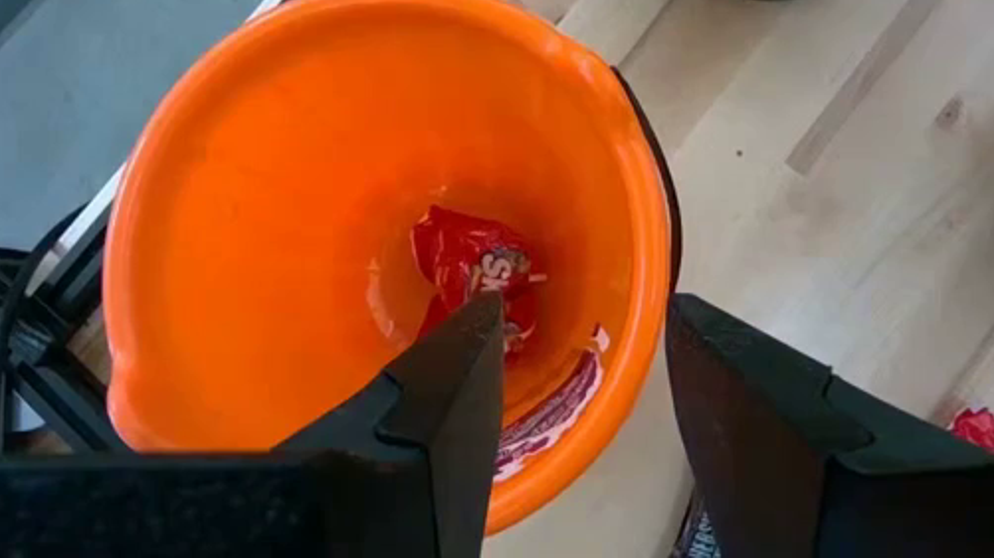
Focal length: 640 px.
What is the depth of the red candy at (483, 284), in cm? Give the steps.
Actual size ≈ 5.4 cm
Endpoints: (419, 268), (534, 297)
Apparent size = √((534 - 419)² + (297 - 268)²) = 119 px
Distance = focal length × actual size / apparent size = 640 × 5.4 / 119 = 29.0 cm
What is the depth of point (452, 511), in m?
0.07
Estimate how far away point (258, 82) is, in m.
0.21
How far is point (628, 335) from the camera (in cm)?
17.5
